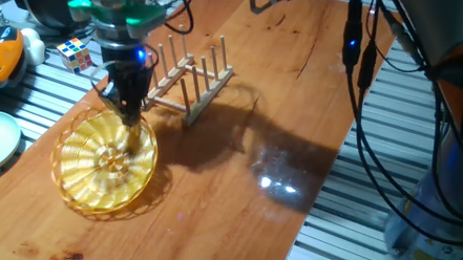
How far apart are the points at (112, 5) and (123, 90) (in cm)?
16.7
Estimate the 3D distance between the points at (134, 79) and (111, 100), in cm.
6.7
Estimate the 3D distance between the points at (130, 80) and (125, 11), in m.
0.132
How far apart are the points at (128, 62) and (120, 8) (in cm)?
9.7
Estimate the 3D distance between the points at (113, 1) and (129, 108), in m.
0.218
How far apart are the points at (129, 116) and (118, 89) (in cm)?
7.5
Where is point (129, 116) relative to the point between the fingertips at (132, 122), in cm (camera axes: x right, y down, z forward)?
0.0, -0.8, -2.7
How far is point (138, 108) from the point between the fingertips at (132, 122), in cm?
3.4
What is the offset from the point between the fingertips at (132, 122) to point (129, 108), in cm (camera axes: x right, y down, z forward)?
0.4, -2.2, -4.5
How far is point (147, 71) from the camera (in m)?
0.915
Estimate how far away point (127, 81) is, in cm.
85.7
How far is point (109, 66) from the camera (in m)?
0.827
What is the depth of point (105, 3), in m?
0.740
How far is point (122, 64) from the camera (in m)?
0.818
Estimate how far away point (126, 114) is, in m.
0.904
